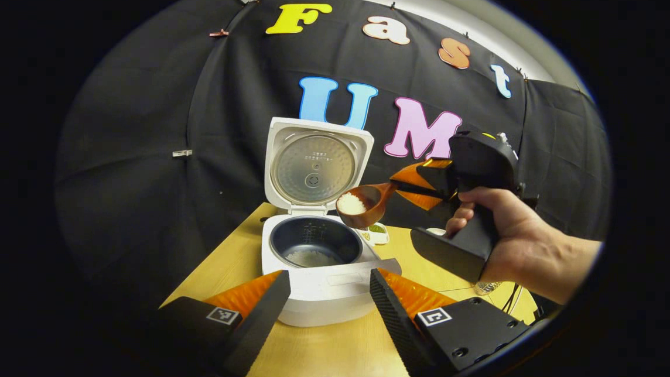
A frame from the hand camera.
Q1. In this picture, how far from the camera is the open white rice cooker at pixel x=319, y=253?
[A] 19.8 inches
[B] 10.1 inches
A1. [A]

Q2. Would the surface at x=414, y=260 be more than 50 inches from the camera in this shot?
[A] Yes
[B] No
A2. [B]

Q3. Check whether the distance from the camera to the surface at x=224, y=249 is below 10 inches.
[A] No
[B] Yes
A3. [A]

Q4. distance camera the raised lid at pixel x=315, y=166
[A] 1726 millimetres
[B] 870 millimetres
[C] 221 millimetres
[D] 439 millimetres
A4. [D]

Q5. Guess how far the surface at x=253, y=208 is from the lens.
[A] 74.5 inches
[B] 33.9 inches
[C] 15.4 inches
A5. [B]

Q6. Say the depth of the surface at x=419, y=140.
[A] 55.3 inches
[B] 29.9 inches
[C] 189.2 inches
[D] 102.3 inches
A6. [B]

